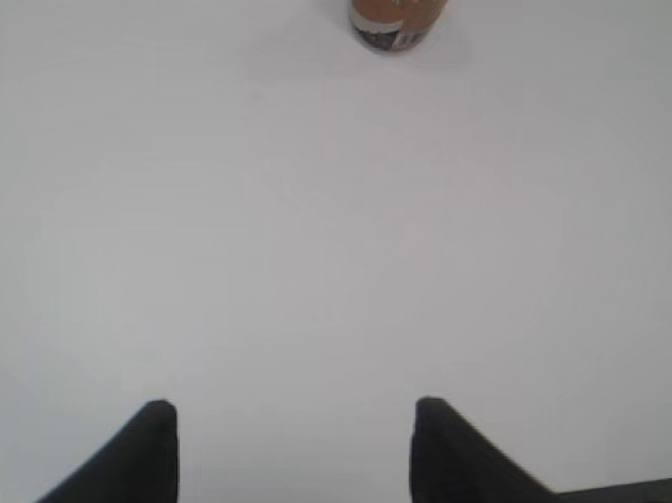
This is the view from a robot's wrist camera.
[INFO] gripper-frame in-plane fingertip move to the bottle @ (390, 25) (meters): 0.061 to the right, then 0.082 up
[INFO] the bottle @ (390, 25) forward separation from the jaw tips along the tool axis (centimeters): 30.7
